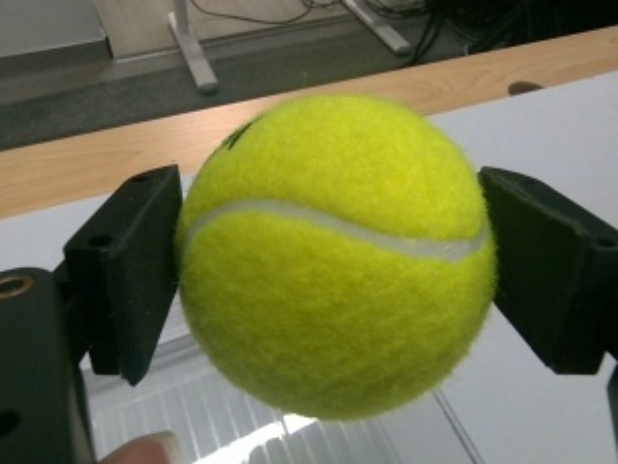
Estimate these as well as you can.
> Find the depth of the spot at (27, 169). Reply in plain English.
Looking through the camera, the spot at (27, 169) is about 13.9 inches away.
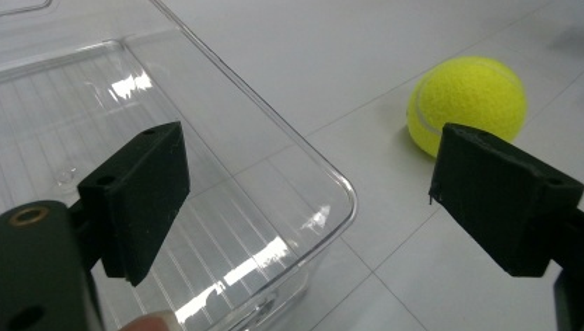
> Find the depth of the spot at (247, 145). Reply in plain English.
Looking through the camera, the spot at (247, 145) is about 7.8 inches away.
